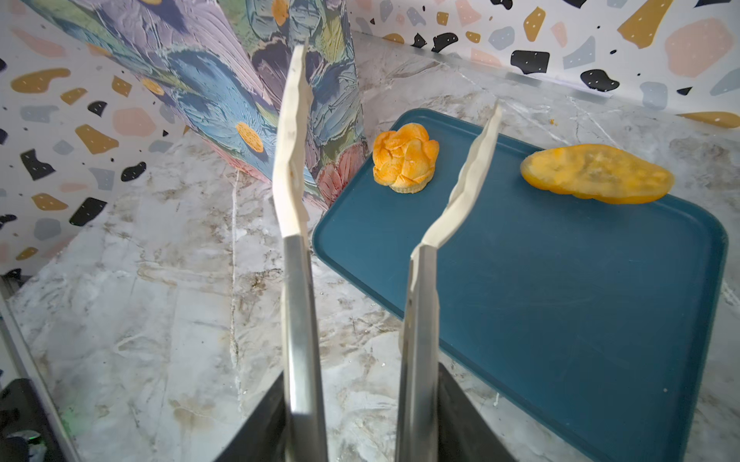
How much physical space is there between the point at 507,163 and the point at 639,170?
12.3 centimetres

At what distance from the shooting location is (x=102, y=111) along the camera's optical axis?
446 millimetres

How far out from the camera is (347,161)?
35.0 cm

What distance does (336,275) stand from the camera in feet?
1.058

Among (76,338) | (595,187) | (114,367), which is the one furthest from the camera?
(76,338)

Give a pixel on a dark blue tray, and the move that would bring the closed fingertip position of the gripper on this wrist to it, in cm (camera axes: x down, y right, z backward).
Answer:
(561,299), offset (1.7, 20.2, -17.0)

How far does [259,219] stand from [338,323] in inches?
7.33

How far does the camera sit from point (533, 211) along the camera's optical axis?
309 millimetres

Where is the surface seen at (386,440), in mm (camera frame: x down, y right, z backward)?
(188, 21, -245)

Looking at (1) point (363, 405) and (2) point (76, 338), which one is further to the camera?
(2) point (76, 338)

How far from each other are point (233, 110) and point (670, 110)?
0.566m

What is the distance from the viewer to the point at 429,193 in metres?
0.341

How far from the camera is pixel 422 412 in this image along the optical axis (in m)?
0.072

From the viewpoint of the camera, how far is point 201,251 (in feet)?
1.221

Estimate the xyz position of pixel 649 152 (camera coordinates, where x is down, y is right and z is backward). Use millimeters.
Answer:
(-89, 356, -323)

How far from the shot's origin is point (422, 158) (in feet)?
1.018

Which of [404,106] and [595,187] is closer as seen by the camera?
[595,187]

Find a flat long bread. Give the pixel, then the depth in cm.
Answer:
[596, 173], 27.7 cm

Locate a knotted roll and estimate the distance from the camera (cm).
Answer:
(405, 158), 31.2 cm

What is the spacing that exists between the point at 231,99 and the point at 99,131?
405 millimetres
